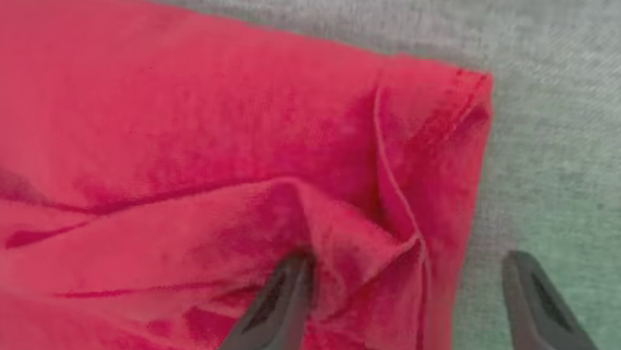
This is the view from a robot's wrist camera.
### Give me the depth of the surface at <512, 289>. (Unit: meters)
0.089

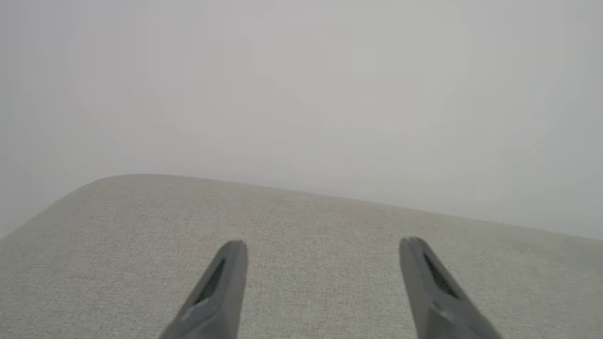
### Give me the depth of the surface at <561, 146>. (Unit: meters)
0.672

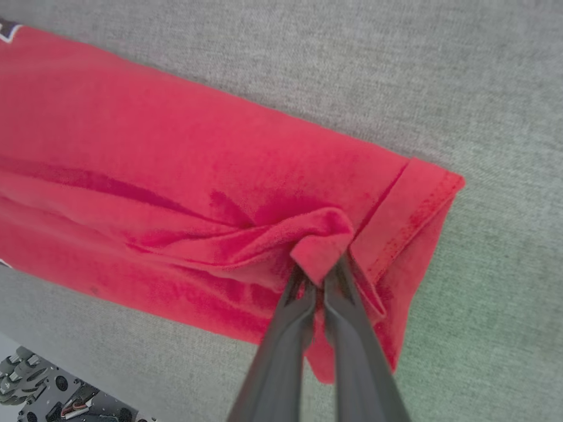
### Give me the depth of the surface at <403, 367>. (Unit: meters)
0.114

